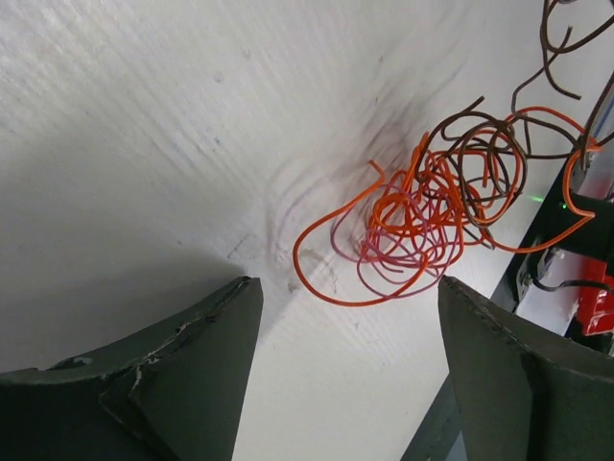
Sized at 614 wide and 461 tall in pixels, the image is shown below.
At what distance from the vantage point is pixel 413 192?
0.203 metres

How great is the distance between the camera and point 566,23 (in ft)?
0.969

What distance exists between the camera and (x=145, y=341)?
89 mm

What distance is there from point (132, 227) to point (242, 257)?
0.040 meters

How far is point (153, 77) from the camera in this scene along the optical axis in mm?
109

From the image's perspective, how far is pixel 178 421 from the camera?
84 millimetres

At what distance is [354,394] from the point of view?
234 millimetres

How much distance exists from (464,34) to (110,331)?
20.1 centimetres

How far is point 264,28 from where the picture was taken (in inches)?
4.93

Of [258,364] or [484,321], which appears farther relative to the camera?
[258,364]

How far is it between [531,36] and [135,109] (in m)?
0.260

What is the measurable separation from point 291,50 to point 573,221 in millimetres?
386

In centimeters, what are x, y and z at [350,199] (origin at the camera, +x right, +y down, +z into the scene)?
(1.9, -1.3, 17.8)

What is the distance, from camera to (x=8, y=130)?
0.093 m

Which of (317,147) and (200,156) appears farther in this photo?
(317,147)

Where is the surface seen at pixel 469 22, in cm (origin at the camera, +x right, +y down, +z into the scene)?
(8.2, -10.4, 20.1)

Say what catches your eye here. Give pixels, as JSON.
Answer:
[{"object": "cables", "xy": [419, 216]}]

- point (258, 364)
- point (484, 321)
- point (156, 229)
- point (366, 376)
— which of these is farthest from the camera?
point (366, 376)
